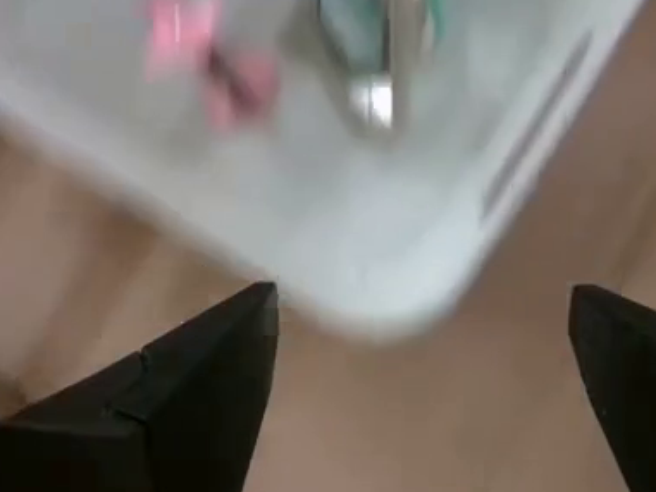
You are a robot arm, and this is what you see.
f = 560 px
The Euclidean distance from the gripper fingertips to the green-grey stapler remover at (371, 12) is 5.1 inches.
